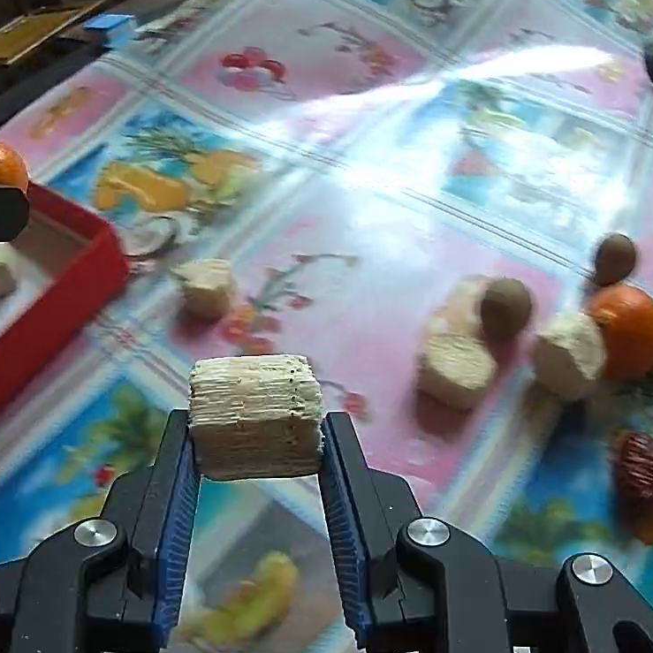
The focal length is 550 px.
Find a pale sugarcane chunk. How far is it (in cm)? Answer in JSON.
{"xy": [256, 412], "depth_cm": 11.2}
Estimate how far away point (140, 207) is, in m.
0.289
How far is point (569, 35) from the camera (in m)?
0.351
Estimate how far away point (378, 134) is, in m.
0.300
